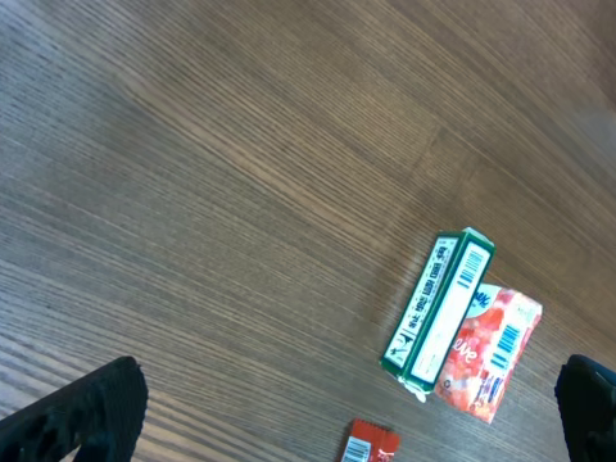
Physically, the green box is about 3.8in in length.
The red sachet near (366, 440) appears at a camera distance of 10.1in.
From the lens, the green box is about 9.6in away.
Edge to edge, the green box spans 1.4in.
